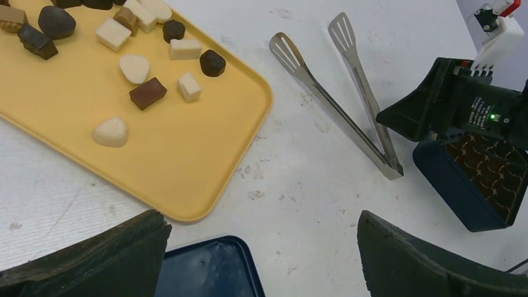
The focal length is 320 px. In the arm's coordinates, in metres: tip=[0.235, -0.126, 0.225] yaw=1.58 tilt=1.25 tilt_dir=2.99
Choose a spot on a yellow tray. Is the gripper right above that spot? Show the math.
Yellow tray: pixel (57, 94)
Going straight down, the gripper lands at: (174, 253)
Offset right in the picture ≈ -0.133 m
Offset up in the picture ≈ 0.151 m
Picture right, in the arm's axes = (cos(yaw), sin(yaw)) = (cos(1.58), sin(1.58)) = (-0.009, 1.000)
Picture up, in the arm's axes = (-sin(yaw), cos(yaw)) = (-1.000, -0.009)
Move = offset right × picture right + offset up × picture up = -0.133 × (-0.009, 1.000) + 0.151 × (-1.000, -0.009) = (-0.150, -0.134) m
Goal = tip + move = (0.235, -0.126) + (-0.150, -0.134) = (0.085, -0.260) m
Distance to move = √((-0.150)² + (-0.134)²) = 0.201 m
Lined up (within 0.02 m)? 0.201 ≥ 0.02, so no
